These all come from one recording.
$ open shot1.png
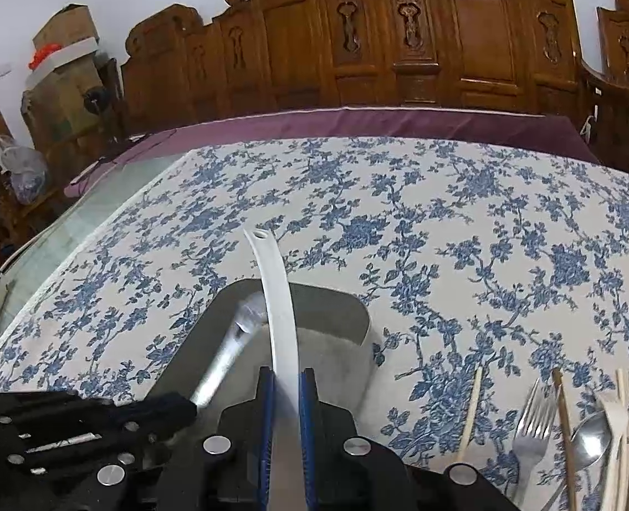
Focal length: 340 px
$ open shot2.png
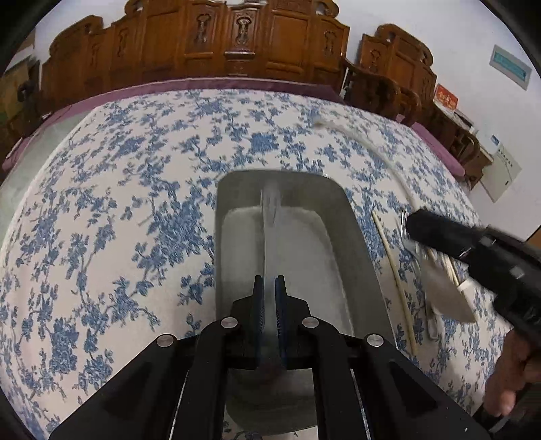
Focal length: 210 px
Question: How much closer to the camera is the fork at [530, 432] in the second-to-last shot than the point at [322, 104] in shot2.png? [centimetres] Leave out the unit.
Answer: 30.9

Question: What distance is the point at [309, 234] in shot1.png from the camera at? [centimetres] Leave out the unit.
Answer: 38.8

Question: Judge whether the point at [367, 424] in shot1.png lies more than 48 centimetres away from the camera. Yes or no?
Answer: No

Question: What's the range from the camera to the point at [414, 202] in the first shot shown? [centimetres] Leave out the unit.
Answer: 40.3

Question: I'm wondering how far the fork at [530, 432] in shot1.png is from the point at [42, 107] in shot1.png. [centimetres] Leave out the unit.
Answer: 221.0

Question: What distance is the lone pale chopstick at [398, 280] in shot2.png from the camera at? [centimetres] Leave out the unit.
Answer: 20.6

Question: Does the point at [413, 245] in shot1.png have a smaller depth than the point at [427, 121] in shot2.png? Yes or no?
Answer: Yes

